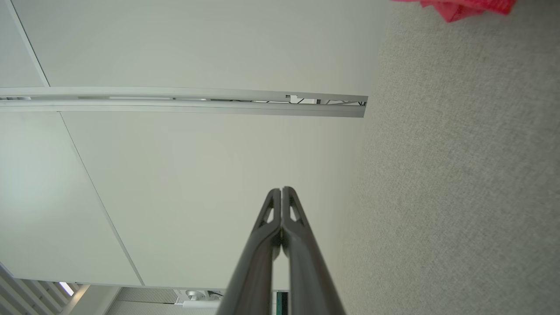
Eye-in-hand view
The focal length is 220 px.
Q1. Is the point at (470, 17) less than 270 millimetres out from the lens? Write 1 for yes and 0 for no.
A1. 1

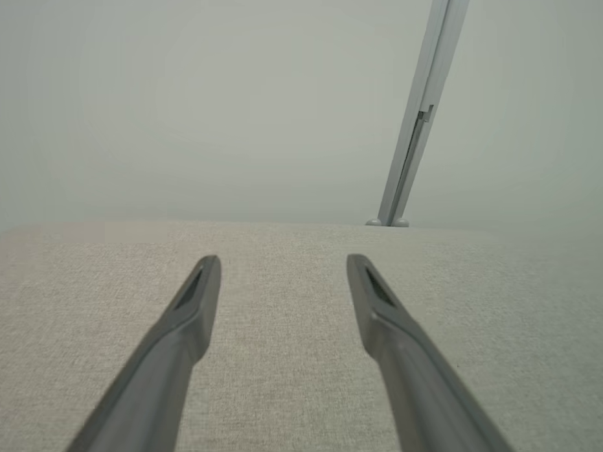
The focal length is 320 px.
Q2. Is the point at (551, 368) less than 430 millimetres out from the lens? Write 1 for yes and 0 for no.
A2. 1

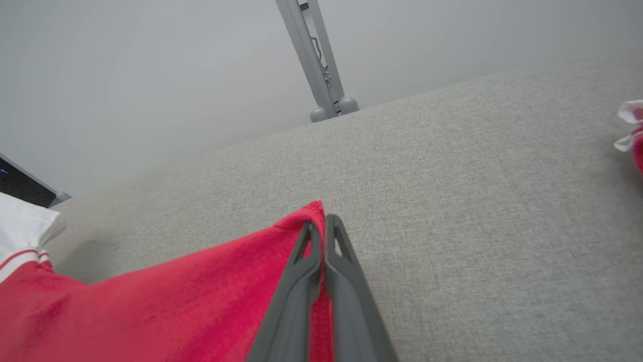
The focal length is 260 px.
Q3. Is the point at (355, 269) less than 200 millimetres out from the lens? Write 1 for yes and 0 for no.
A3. 1

